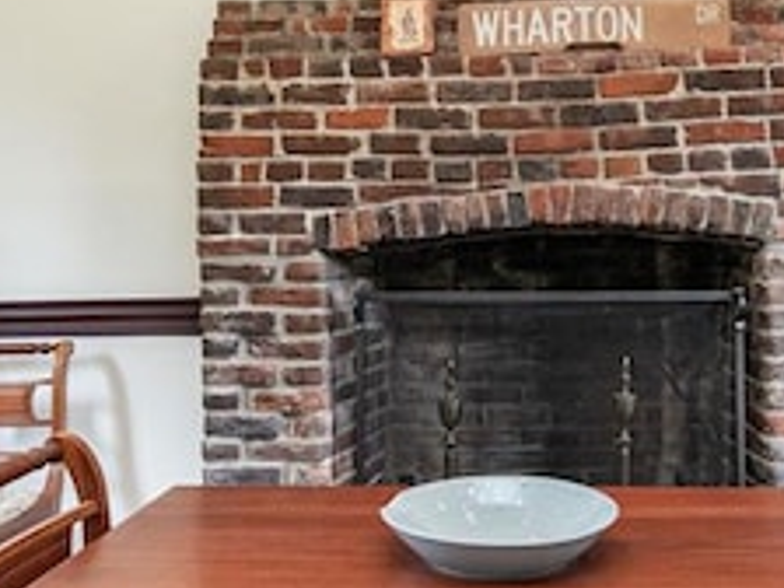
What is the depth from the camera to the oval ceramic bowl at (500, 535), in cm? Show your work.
Edges: (381, 520), (618, 520)
Real size across the line of sight ≈ 30.2 cm
Size in pixels = 618 - 381 = 237 px
Focal length ≈ 1040 px
Depth = focal length × real size / size in pixels = 1040 × 30.2 / 237 = 132.5 cm
